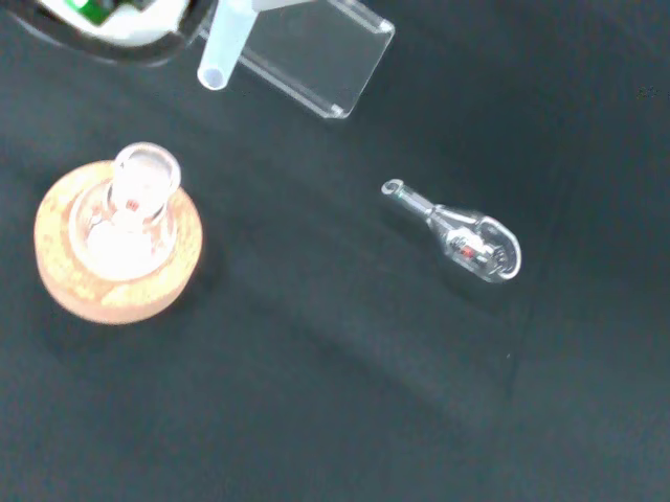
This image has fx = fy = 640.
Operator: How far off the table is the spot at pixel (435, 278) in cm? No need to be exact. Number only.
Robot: 0
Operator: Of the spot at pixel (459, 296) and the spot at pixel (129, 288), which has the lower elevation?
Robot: spot at pixel (459, 296)
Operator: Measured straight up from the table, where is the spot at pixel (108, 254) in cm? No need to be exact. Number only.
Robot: 3
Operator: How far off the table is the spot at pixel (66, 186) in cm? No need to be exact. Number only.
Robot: 2
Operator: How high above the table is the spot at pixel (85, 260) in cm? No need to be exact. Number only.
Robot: 3
